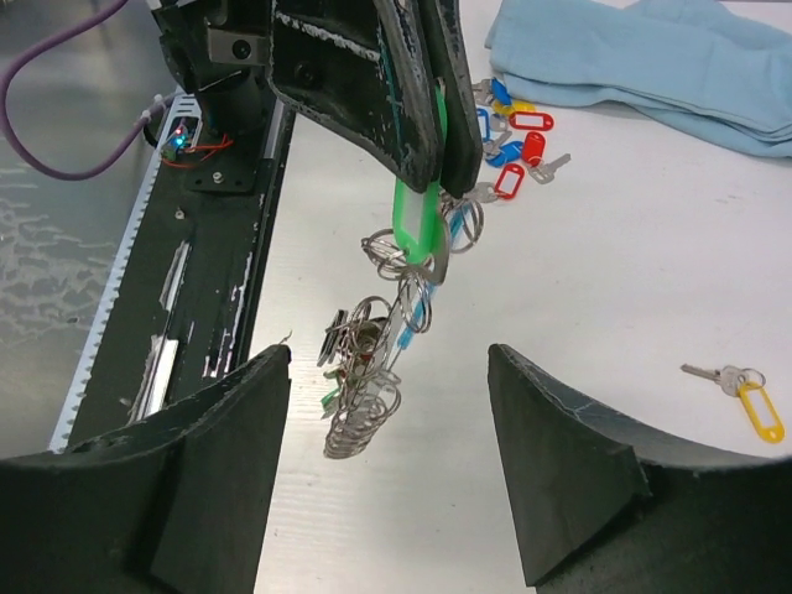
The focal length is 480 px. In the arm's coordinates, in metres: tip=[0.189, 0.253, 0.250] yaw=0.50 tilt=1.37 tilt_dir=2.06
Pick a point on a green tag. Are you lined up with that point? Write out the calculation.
Green tag: pixel (416, 223)
Spot straight below the gripper: (386, 470)
Offset right in the picture ≈ 0.006 m
Offset up in the picture ≈ 0.024 m
Picture right, in the arm's axes = (cos(yaw), sin(yaw)) = (cos(0.50), sin(0.50)) = (0.878, 0.479)
Picture up, in the arm's axes = (-sin(yaw), cos(yaw)) = (-0.479, 0.878)
Move = offset right * picture right + offset up * picture up = 0.006 * (0.878, 0.479) + 0.024 * (-0.479, 0.878) = (-0.006, 0.024) m
Target = tip + move = (0.189, 0.253) + (-0.006, 0.024) = (0.183, 0.277) m
Distance to move = sqrt((-0.006)^2 + 0.024^2) = 0.025 m
Lined up (within 0.02 m)? 0.025 >= 0.02, so no
